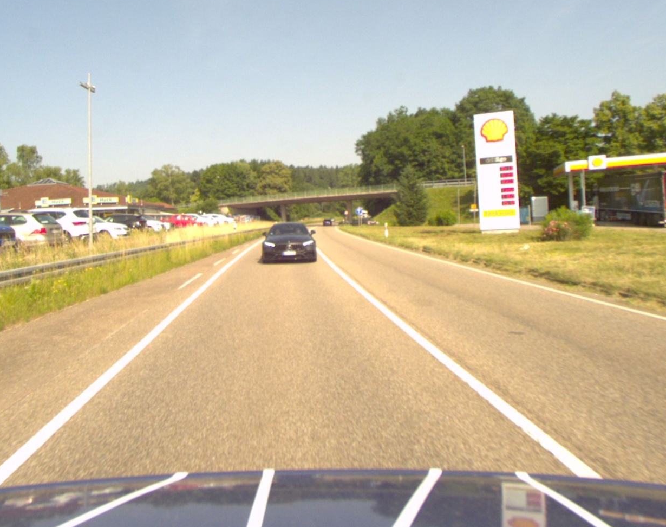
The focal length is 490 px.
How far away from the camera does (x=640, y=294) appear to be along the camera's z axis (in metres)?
9.20

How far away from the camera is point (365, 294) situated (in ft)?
32.7

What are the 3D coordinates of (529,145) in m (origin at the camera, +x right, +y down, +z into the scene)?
(25.69, -16.07, 69.35)

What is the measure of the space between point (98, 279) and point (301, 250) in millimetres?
8209

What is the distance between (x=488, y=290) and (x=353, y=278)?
3182mm

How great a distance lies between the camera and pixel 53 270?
10.3 m

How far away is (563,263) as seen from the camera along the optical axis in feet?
42.7

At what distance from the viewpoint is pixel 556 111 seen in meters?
70.3

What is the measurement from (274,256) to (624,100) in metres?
64.9

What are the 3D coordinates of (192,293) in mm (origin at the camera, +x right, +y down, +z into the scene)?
(-3406, 688, 11391)

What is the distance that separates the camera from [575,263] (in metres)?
12.9

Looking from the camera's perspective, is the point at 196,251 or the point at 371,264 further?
the point at 196,251

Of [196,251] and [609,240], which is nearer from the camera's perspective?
[609,240]

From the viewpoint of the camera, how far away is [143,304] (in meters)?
9.94

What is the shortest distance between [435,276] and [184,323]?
6.86m

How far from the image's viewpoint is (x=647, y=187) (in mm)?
39506

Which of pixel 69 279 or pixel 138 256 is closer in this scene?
pixel 69 279

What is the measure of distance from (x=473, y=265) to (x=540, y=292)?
4.67m

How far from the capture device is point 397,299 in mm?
9501

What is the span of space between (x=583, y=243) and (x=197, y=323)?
43.6 ft

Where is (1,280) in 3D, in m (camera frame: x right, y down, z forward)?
(-6.20, 0.32, 8.48)

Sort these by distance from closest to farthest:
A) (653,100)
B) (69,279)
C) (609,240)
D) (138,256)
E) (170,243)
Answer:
1. (69,279)
2. (138,256)
3. (609,240)
4. (170,243)
5. (653,100)

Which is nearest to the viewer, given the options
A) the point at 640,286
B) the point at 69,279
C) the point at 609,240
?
the point at 640,286
